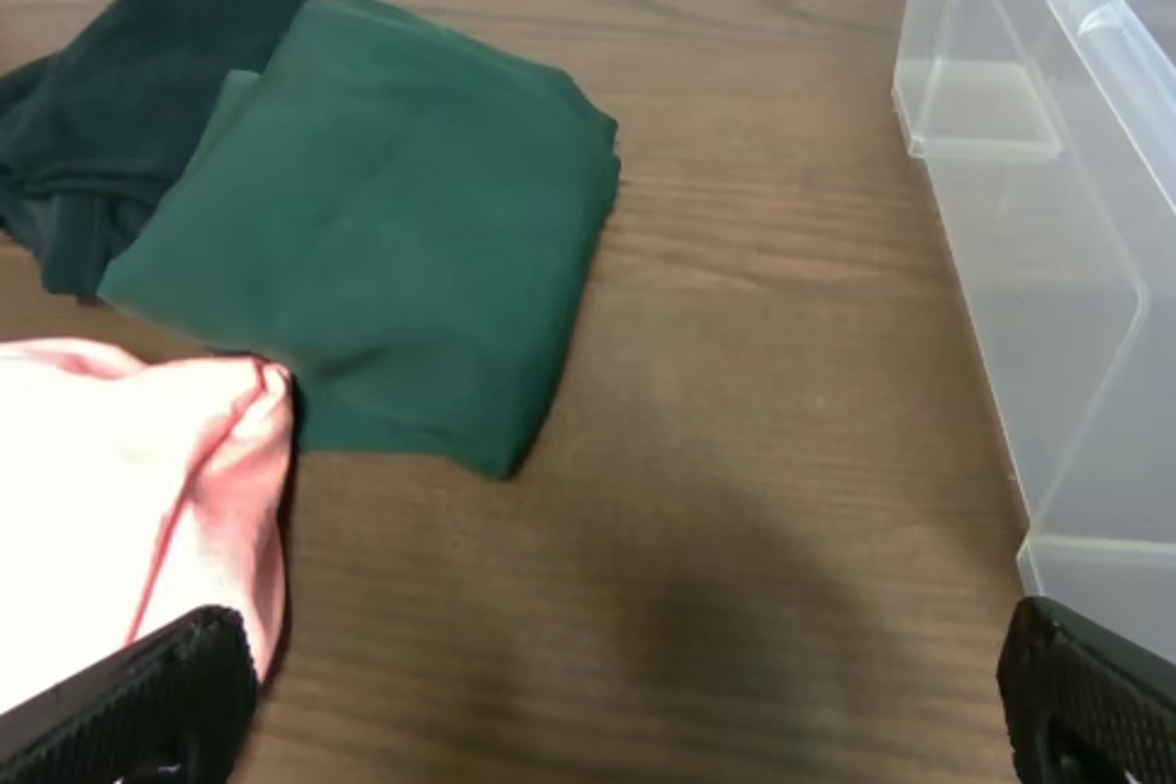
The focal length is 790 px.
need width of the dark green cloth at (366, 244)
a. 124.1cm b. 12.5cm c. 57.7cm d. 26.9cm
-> b.
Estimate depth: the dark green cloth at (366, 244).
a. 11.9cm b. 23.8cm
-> b.
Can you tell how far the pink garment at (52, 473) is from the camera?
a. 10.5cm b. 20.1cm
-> b.
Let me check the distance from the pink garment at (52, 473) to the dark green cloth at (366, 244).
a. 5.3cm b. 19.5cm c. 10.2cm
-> c.
